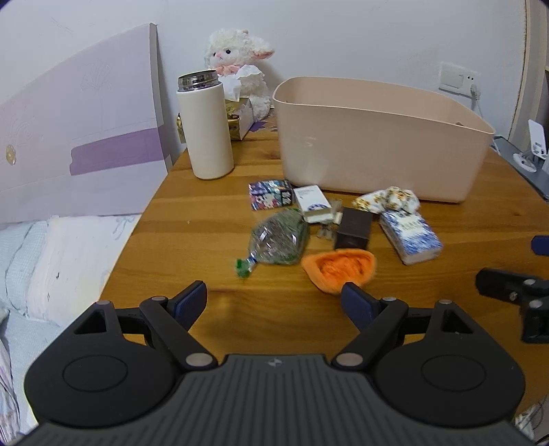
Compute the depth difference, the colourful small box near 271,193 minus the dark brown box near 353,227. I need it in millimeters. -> 63
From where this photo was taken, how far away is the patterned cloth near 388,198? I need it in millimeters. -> 252
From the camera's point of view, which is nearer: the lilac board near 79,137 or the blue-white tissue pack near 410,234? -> blue-white tissue pack
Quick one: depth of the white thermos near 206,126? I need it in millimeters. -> 305
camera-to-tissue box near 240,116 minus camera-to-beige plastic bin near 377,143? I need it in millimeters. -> 193
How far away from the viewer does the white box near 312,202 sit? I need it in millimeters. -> 269
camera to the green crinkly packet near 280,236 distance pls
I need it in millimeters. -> 238
